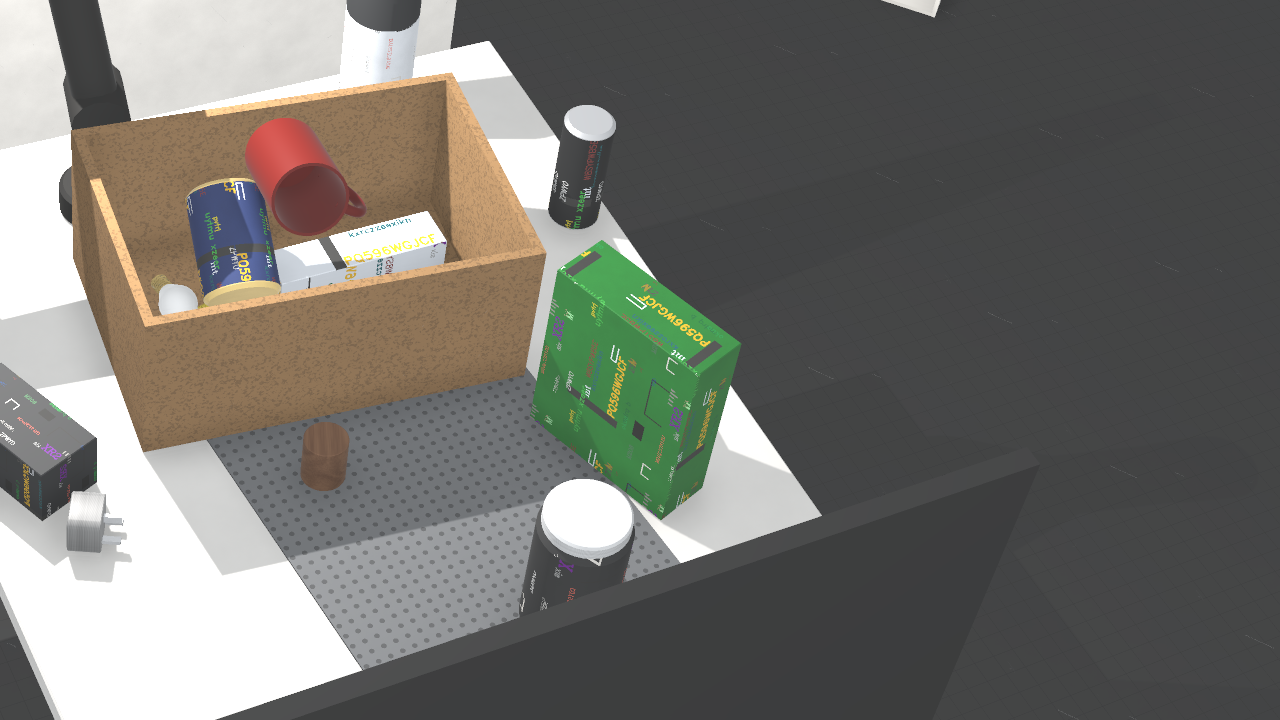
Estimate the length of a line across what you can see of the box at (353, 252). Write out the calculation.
Physical size: about 17.0 cm
Edges: (277, 266), (442, 236)
Size in pixels = sqrt((442 - 277)^2 + (266 - 236)^2) = 168 px
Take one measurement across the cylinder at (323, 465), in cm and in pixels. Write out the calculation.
Physical size: about 6.4 cm
Edges: (321, 490), (327, 422)
Size in pixels = sqrt((327 - 321)^2 + (490 - 422)^2) = 68 px
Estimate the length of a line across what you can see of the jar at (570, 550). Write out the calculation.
Physical size: about 8.4 cm
Edges: (531, 543), (627, 562)
Size in pixels = sqrt((627 - 531)^2 + (562 - 543)^2) = 98 px
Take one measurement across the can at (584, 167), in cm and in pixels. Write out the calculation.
Physical size: about 5.2 cm
Edges: (556, 162), (606, 171)
Size in pixels = sqrt((606 - 556)^2 + (171 - 162)^2) = 51 px
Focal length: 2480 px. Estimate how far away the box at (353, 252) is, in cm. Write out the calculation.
Distance from the camera = focal length * physical size / size in pixels = 2480 * 17.0 / 168 = 251.0 cm
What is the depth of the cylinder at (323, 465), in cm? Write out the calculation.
Distance from the camera = focal length * physical size / size in pixels = 2480 * 6.4 / 68 = 233.4 cm
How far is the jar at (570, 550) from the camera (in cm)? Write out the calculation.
Distance from the camera = focal length * physical size / size in pixels = 2480 * 8.4 / 98 = 212.6 cm
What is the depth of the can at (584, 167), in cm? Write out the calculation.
Distance from the camera = focal length * physical size / size in pixels = 2480 * 5.2 / 51 = 252.9 cm
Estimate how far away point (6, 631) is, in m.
3.091
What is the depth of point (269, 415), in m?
2.325
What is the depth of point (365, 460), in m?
2.328
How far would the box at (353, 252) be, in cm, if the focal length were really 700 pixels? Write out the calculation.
Distance from the camera = focal length * physical size / size in pixels = 700 * 17.0 / 168 = 70.8 cm
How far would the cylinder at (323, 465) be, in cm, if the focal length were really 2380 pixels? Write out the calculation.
Distance from the camera = focal length * physical size / size in pixels = 2380 * 6.4 / 68 = 224.0 cm
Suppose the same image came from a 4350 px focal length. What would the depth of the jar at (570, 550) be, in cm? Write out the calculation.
Distance from the camera = focal length * physical size / size in pixels = 4350 * 8.4 / 98 = 372.9 cm
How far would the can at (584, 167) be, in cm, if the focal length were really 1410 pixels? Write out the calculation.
Distance from the camera = focal length * physical size / size in pixels = 1410 * 5.2 / 51 = 143.8 cm
